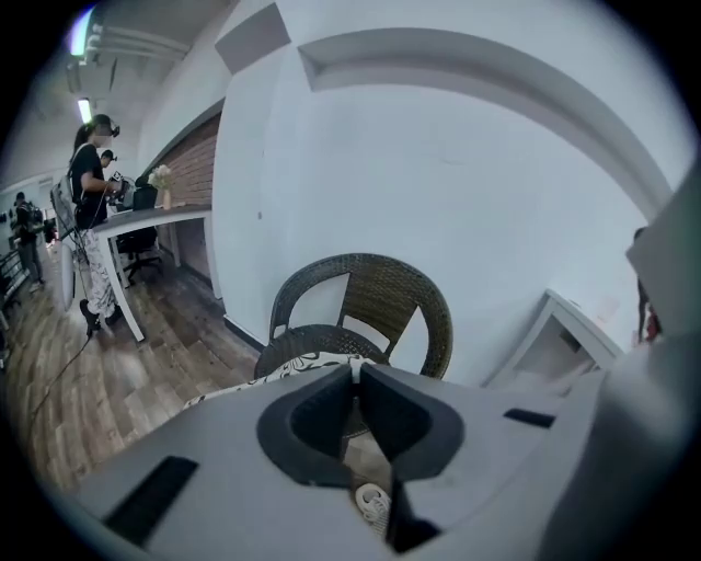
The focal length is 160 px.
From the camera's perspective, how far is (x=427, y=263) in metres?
0.57

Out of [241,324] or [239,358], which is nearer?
[239,358]

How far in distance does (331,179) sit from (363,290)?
0.46 metres

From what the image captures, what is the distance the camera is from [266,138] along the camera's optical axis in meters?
0.43

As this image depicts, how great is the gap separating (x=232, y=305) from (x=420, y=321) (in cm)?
99.8

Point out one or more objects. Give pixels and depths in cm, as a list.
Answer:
- chair (378,301): 59.8 cm

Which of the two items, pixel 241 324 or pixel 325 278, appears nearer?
pixel 325 278

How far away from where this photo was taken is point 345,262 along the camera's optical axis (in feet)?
2.06

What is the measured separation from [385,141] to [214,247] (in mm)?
960

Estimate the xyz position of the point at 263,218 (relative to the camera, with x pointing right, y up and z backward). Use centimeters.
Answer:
(-33.3, 23.3, -55.9)

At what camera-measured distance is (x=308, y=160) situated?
0.59m

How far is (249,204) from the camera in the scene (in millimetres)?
546

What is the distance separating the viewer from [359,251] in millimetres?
645

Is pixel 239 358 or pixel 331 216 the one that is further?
pixel 239 358

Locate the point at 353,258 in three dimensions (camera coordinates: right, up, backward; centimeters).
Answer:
(0.5, 8.5, -62.8)

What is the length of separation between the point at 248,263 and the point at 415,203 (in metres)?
0.71

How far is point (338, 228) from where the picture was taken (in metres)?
0.65

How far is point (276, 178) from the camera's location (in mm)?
537
